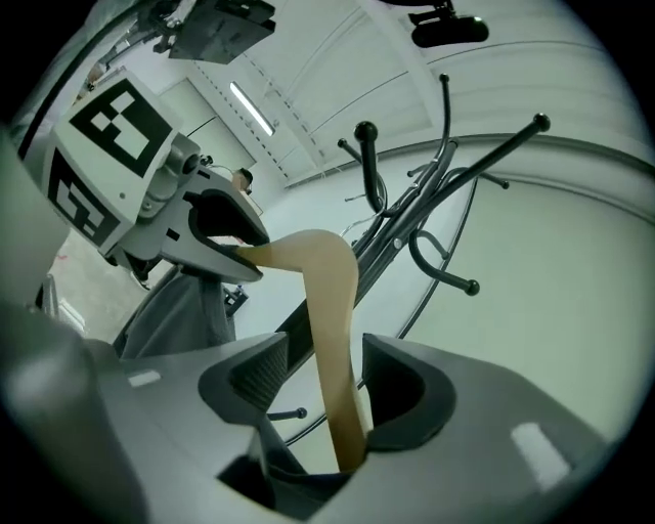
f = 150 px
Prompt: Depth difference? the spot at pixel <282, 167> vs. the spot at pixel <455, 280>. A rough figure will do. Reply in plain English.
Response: The spot at pixel <282, 167> sits 129 in further back.

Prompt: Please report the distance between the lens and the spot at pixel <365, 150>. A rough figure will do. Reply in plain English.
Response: It's about 5 in away.

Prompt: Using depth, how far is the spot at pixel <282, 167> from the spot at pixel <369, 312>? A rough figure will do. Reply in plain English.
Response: Approximately 157 in.

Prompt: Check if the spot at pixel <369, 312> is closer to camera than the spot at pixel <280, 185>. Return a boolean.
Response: true

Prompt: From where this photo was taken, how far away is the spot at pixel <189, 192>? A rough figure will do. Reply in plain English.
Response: Depth: 4 in.

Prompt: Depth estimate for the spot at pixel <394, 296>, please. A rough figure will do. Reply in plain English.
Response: 23 in or so.

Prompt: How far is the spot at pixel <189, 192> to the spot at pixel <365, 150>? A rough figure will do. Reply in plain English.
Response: Roughly 6 in in a straight line.

